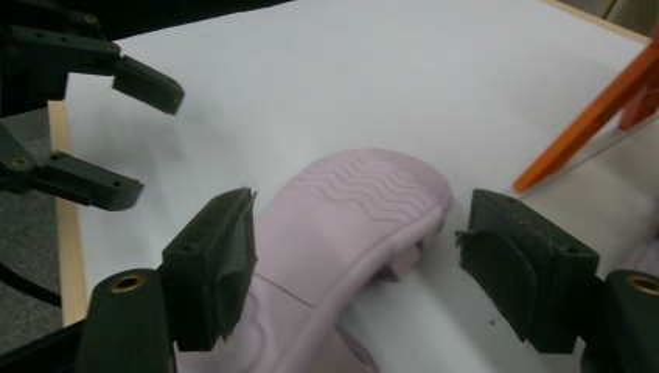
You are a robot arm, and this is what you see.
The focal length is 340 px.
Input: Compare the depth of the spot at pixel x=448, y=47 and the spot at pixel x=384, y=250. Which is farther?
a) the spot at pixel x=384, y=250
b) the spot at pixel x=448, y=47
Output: b) the spot at pixel x=448, y=47
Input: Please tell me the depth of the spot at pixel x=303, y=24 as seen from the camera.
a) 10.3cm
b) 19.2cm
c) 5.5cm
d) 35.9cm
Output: d) 35.9cm
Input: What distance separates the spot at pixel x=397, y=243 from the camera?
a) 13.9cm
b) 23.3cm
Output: a) 13.9cm
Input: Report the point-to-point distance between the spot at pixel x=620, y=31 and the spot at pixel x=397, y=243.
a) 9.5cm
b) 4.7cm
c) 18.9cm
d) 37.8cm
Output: d) 37.8cm
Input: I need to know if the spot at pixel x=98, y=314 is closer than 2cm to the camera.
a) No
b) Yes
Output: a) No
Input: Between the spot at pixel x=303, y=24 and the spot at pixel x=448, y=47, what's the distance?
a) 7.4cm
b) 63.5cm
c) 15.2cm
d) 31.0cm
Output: c) 15.2cm
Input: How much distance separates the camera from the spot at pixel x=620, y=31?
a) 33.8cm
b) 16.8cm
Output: a) 33.8cm
